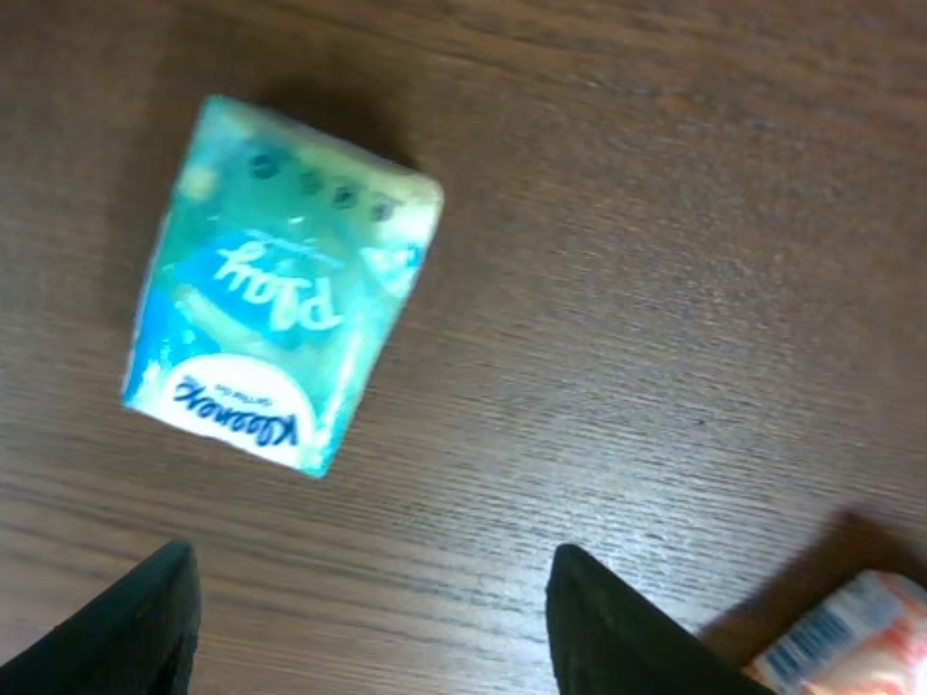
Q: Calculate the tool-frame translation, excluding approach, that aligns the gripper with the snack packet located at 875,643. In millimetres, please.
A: To line the gripper up with the snack packet located at 875,643 in its own frame, it should move 146 mm to the right and 82 mm down.
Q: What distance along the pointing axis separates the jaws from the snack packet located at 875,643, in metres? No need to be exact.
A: The axial distance from the jaws to the snack packet located at 875,643 is 0.06 m.
